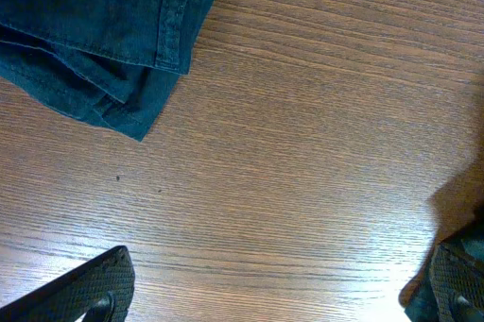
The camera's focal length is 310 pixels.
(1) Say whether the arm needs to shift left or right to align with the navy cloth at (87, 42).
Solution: left
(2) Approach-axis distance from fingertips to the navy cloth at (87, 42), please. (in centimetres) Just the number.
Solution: 9.8
